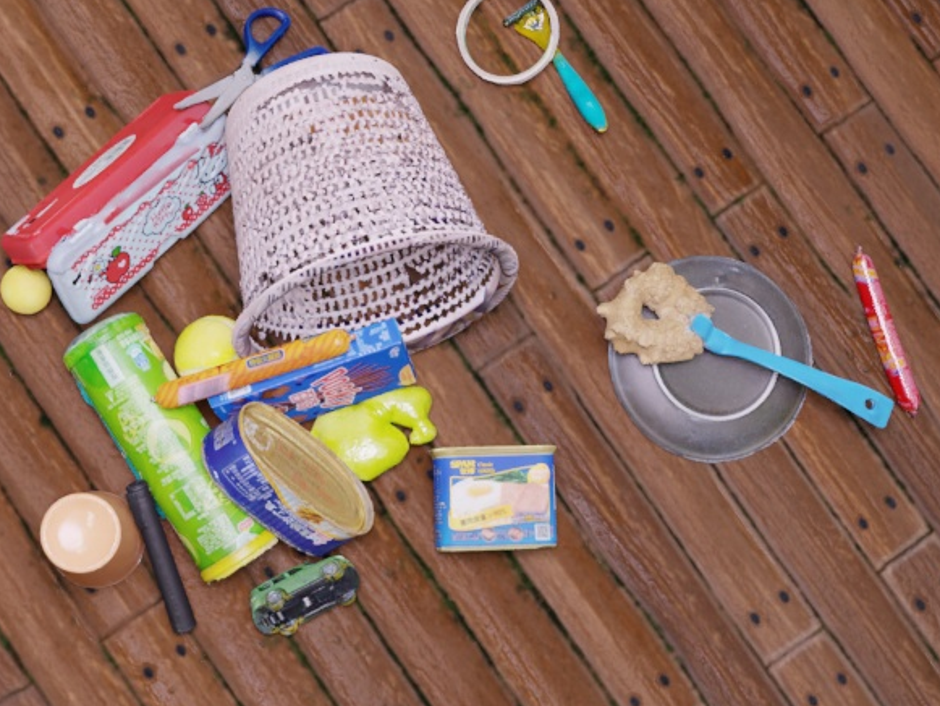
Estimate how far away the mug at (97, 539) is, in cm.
114.2
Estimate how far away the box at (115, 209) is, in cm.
119.3
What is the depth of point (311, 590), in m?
1.17
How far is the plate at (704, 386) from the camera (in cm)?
125.5
